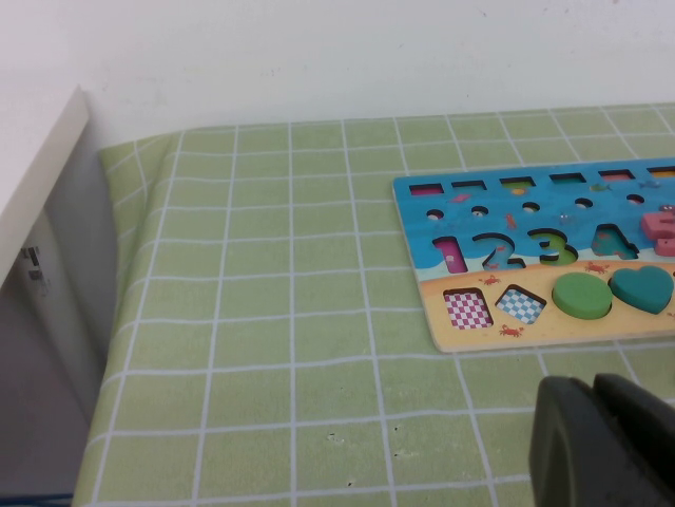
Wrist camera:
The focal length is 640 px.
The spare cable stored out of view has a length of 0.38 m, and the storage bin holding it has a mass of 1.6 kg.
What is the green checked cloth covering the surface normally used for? It is normally used to cover and protect a table or similar surface.
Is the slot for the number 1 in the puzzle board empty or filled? Empty
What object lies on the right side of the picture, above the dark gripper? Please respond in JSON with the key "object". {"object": "children's puzzle board"}
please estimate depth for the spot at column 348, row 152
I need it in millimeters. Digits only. 588
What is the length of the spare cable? 0.38 m
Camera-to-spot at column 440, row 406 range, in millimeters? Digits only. 366
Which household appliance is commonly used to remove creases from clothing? An iron
